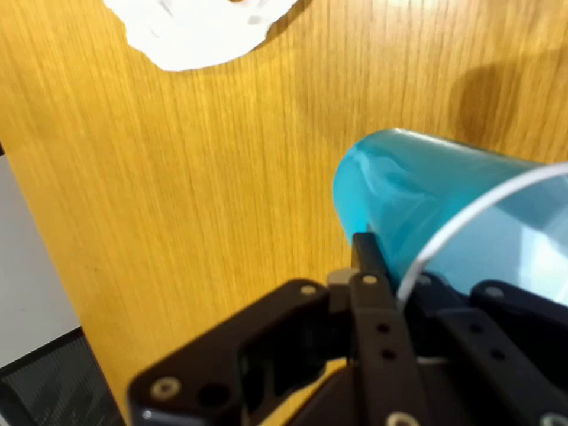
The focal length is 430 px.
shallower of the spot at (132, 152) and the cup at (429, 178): The cup at (429, 178)
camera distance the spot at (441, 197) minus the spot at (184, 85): -311 mm
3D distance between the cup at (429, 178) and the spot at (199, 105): 343 mm
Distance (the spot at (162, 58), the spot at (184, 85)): 47 mm
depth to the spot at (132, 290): 724 mm
